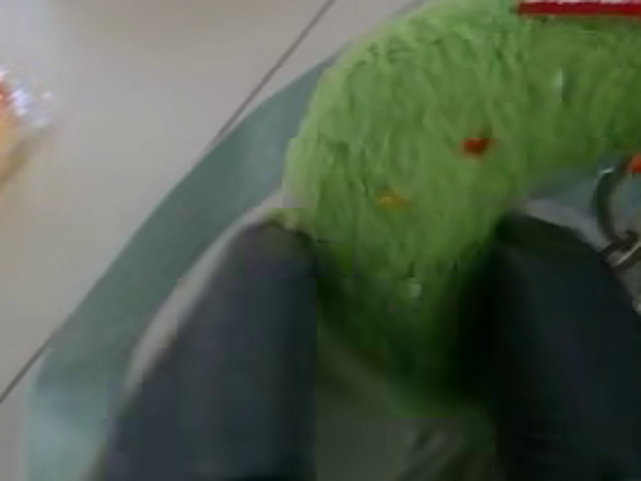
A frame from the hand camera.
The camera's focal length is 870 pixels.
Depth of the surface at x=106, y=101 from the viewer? That's 35.4cm.
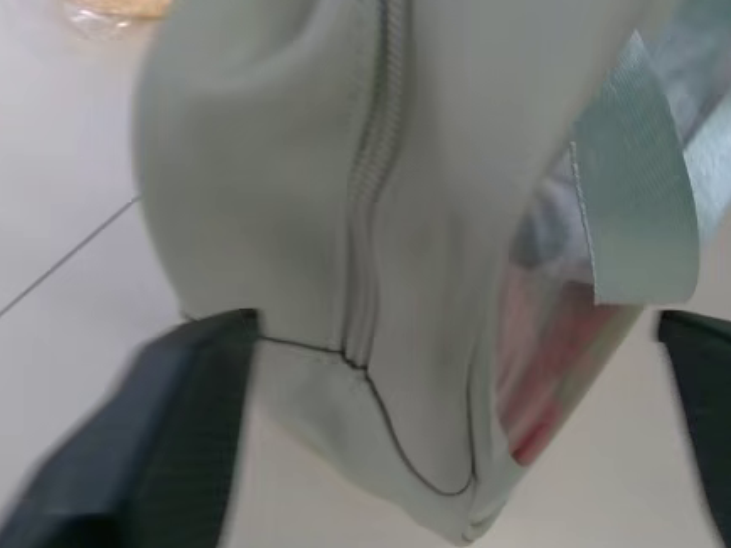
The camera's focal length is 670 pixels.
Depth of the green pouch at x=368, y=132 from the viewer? That's 10.3cm.
